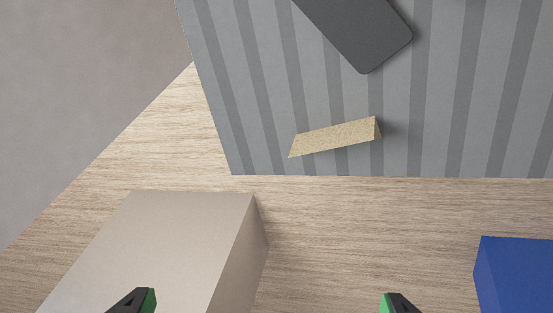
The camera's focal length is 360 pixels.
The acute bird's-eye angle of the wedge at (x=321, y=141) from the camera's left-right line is 25 deg.
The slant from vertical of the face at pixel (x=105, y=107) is 0 deg.
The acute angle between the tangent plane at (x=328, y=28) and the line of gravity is 90 deg.
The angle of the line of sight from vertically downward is 41 deg.
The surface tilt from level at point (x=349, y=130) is 90 deg.
